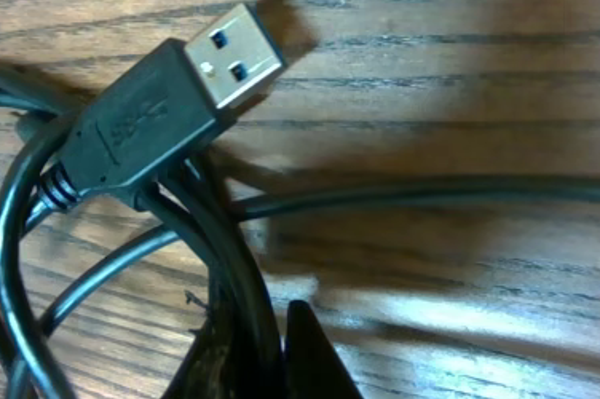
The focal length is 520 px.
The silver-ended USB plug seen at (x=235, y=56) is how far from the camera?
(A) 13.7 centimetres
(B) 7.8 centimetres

B

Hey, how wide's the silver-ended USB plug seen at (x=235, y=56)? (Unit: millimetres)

12 millimetres

